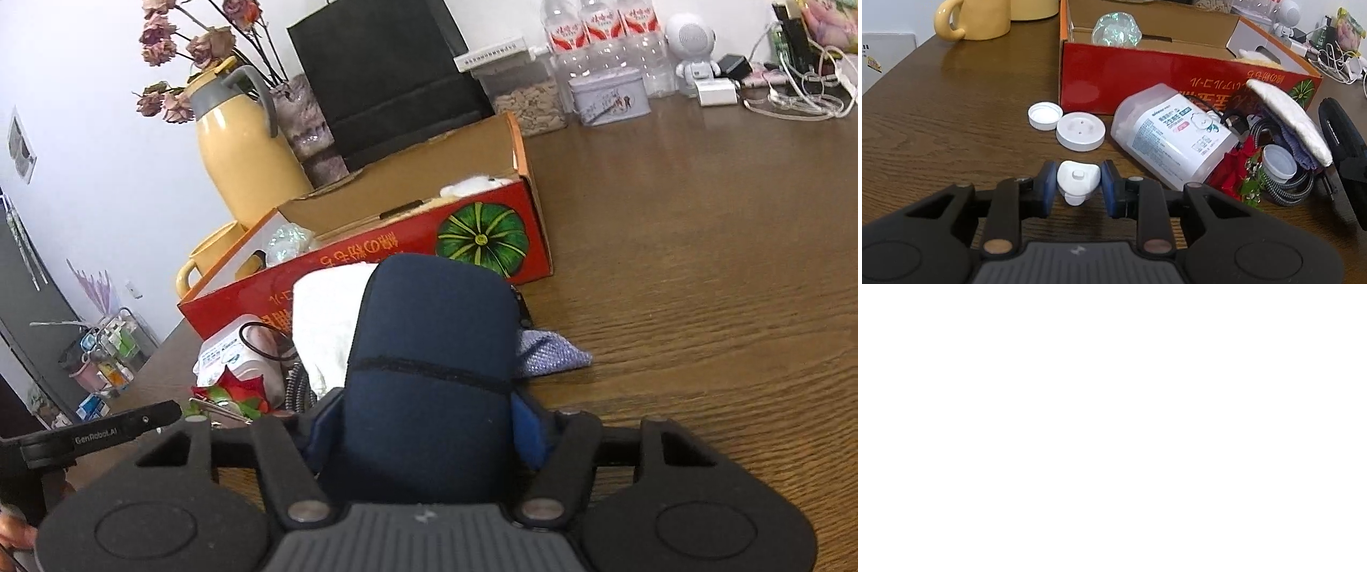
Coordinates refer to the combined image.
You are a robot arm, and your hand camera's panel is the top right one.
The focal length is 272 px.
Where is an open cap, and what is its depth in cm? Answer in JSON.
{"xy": [1044, 116], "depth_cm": 23.2}
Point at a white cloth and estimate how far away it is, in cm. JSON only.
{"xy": [1294, 120], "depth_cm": 17.6}
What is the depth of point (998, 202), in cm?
8.2
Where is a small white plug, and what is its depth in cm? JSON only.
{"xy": [1077, 181], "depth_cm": 13.2}
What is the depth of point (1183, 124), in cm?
18.3
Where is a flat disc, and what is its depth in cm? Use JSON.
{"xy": [1080, 136], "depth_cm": 21.4}
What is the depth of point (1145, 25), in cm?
43.1
